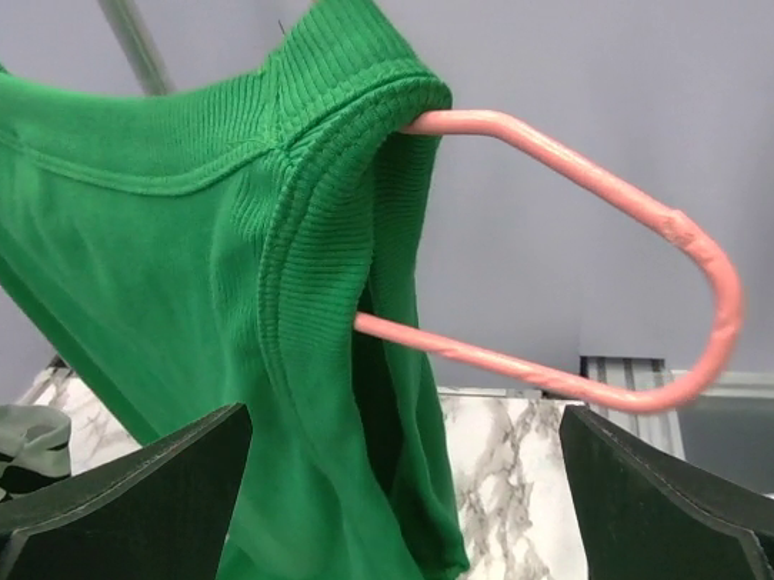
Quick one: depth of the fabric seen at column 16, row 443?
12.1 inches

sideways offset the fabric seen at column 16, row 443 vs gripper
left by 8.8 inches

